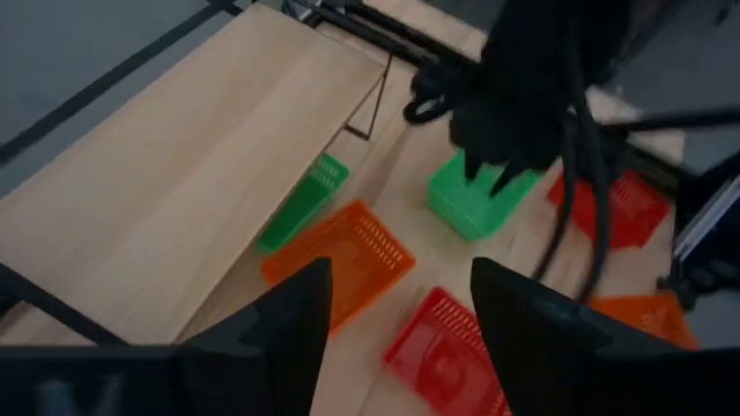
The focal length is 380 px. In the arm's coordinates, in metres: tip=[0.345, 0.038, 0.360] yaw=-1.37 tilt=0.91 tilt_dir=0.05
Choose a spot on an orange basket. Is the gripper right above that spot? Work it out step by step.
Orange basket: pixel (350, 238)
Going straight down, the gripper lands at: (324, 395)
Gap right in the picture: about 0.023 m
Gap up in the picture: about 0.194 m
Picture right, in the arm's axes = (cos(yaw), sin(yaw)) = (cos(-1.37), sin(-1.37)) = (0.199, -0.980)
Picture up, in the arm's axes = (-sin(yaw), cos(yaw)) = (0.980, 0.199)
Move = gap right * picture right + gap up * picture up = 0.023 * (0.199, -0.980) + 0.194 * (0.980, 0.199) = (0.195, 0.016) m
Goal = tip + move = (0.345, 0.038) + (0.195, 0.016) = (0.540, 0.054) m
Distance to move = sqrt(0.195^2 + 0.016^2) = 0.196 m
Lined up (within 0.02 m)? 0.196 >= 0.02, so no
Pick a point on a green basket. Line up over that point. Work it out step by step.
Green basket: pixel (319, 185)
Going straight down, the gripper lands at: (324, 395)
Gap right in the picture: about -0.025 m
Gap up in the picture: about 0.260 m
Picture right, in the arm's axes = (cos(yaw), sin(yaw)) = (cos(-1.37), sin(-1.37)) = (0.199, -0.980)
Picture up, in the arm's axes = (-sin(yaw), cos(yaw)) = (0.980, 0.199)
Move = gap right * picture right + gap up * picture up = -0.025 * (0.199, -0.980) + 0.260 * (0.980, 0.199) = (0.250, 0.076) m
Goal = tip + move = (0.345, 0.038) + (0.250, 0.076) = (0.595, 0.114) m
Distance to move = sqrt(0.250^2 + 0.076^2) = 0.261 m
Lined up to begin with (within 0.02 m)? 0.261 >= 0.02, so no
